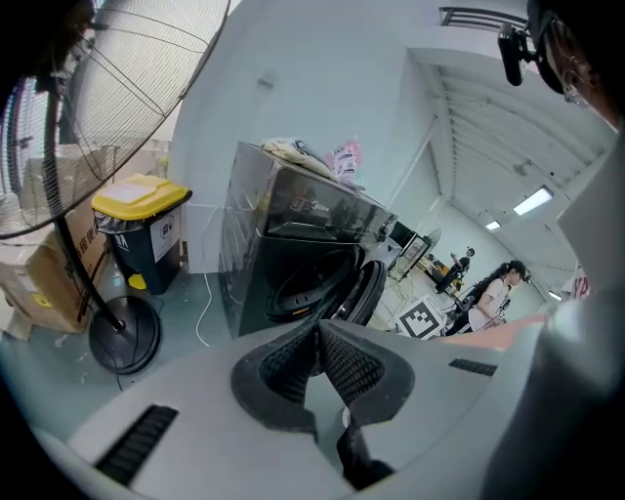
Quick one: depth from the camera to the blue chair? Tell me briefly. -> I can't find the blue chair in this picture.
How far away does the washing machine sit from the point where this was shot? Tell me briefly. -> The camera is 302 millimetres from the washing machine.
